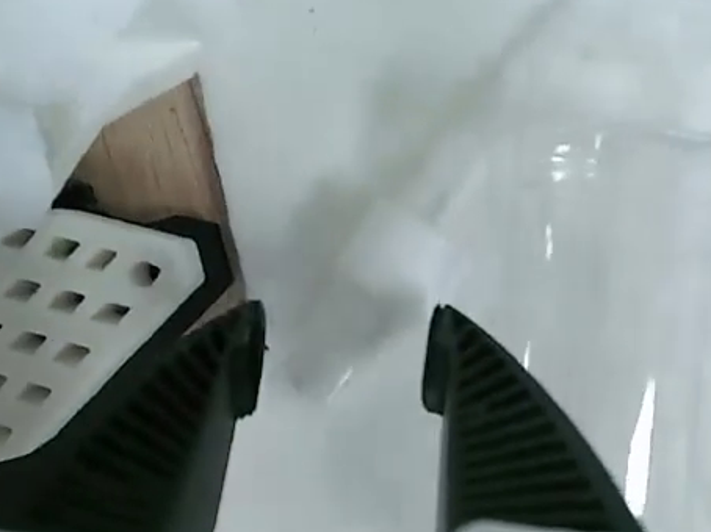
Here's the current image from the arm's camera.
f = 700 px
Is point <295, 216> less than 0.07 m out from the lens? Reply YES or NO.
NO
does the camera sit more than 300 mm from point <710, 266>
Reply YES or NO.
NO
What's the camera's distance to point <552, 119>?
roughly 15.6 cm
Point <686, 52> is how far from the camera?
roughly 15.6 cm
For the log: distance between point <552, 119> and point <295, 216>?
roughly 6.0 cm
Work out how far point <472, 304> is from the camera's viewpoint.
roughly 15.5 cm
